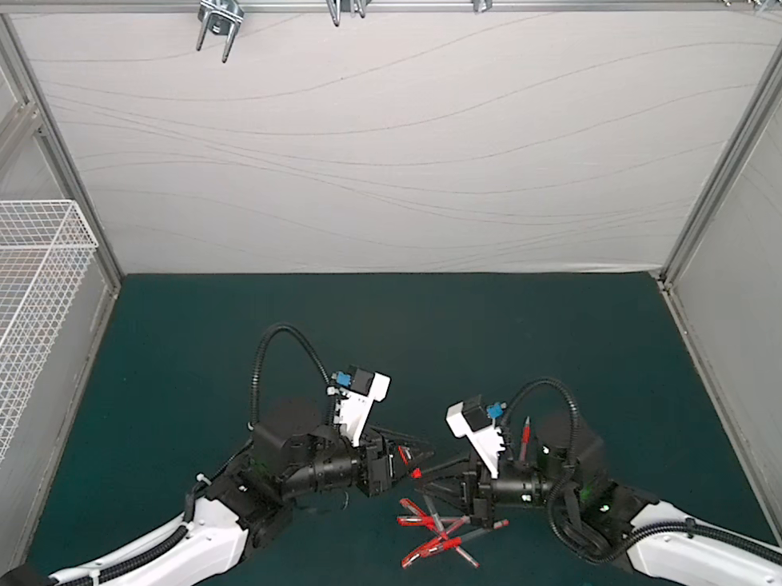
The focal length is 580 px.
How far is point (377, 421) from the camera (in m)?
0.696
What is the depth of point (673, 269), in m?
1.247
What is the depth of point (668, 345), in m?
1.151
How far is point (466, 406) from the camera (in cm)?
69.7
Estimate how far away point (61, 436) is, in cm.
104.8
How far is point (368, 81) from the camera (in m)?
0.935
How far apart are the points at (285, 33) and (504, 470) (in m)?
0.700
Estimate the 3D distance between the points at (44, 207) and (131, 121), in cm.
28.9
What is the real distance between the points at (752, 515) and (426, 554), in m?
0.526
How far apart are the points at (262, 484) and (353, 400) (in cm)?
14.2
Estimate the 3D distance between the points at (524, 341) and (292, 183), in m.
0.541
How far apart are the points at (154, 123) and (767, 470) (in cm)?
120.9
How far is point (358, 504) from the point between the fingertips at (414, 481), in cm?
8.4
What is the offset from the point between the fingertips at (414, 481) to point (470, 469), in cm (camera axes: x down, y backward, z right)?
-2.7, 4.8, 6.4
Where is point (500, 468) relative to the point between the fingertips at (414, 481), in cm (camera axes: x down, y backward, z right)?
-2.7, 4.5, 10.0
